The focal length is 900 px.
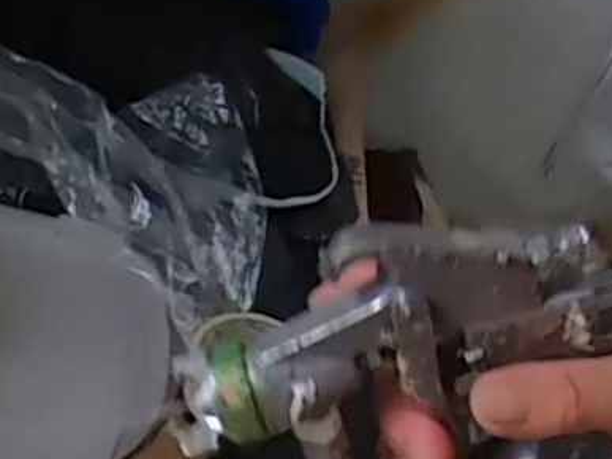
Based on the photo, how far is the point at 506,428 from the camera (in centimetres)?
25.5

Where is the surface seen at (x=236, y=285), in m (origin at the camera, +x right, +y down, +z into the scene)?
(-0.057, 0.046, 0.733)

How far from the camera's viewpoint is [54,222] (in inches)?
28.12

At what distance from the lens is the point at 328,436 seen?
0.281 meters

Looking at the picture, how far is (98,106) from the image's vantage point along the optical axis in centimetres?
72.6

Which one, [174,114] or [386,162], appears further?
[386,162]

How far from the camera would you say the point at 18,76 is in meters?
0.714

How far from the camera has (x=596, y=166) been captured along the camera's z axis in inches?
48.91

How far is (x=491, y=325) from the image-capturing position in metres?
0.263

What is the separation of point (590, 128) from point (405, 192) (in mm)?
255

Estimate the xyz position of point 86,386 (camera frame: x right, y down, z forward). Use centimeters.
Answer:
(-16.2, 11.6, 65.3)

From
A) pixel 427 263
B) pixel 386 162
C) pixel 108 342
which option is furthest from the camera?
pixel 386 162

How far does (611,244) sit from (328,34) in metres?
0.585

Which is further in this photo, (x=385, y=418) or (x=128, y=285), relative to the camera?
(x=128, y=285)

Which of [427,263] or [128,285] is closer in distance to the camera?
[427,263]

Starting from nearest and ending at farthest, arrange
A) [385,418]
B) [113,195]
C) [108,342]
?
[385,418], [108,342], [113,195]

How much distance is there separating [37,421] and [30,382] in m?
0.029

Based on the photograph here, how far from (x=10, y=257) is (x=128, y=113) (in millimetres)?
193

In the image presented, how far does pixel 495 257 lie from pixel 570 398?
46 millimetres

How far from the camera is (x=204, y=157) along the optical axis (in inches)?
31.84

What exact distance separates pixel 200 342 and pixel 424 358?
430mm

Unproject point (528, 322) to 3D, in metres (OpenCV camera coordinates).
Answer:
(0.064, 0.027, 0.265)

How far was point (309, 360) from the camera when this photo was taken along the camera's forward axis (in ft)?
0.858
